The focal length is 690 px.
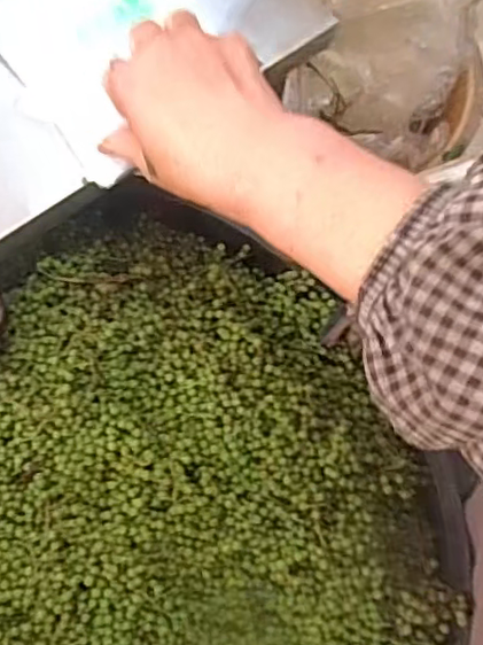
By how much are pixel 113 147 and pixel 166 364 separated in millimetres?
129

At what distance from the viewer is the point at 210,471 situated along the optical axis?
381 millimetres

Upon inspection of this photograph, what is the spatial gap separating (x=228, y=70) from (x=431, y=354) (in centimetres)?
16.7

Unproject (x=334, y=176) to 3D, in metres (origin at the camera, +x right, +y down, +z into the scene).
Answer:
(0.036, -0.059, 0.286)

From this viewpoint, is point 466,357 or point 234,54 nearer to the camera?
point 466,357

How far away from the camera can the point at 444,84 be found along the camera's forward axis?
78.3 cm

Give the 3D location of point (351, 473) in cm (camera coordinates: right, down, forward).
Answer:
(5.9, 8.4, 39.1)

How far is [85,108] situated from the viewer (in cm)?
40.8

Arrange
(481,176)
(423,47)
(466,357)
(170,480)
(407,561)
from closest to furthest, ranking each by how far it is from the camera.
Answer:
1. (466,357)
2. (481,176)
3. (170,480)
4. (407,561)
5. (423,47)

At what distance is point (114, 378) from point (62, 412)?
0.121 ft

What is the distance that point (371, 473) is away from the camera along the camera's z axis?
0.40 metres

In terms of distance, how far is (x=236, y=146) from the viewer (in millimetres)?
301

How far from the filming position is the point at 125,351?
0.40 metres

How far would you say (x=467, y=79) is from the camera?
83.1cm

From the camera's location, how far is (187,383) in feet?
1.31

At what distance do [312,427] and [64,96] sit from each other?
9.65 inches

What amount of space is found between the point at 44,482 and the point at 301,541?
0.465ft

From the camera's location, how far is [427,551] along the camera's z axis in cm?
41.3

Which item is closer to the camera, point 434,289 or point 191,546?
point 434,289

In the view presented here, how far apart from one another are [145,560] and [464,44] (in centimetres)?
68.8

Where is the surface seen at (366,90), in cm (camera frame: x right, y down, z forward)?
(12.8, -24.4, 75.0)

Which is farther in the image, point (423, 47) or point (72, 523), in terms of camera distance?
point (423, 47)

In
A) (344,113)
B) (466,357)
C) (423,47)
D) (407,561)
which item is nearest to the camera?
(466,357)
